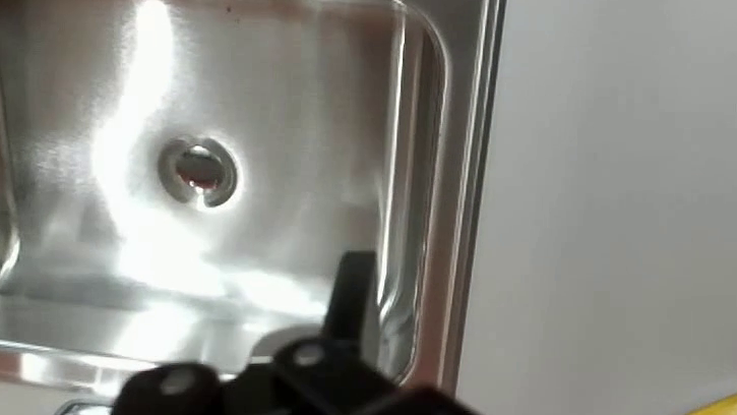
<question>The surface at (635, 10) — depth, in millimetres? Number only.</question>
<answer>424</answer>
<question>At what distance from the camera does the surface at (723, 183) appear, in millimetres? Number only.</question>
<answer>453</answer>
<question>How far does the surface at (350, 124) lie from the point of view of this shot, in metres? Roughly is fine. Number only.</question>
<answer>0.59</answer>
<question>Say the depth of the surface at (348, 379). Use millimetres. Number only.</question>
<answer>108</answer>
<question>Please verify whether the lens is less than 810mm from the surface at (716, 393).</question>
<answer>yes</answer>
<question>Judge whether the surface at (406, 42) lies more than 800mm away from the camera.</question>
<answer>no</answer>
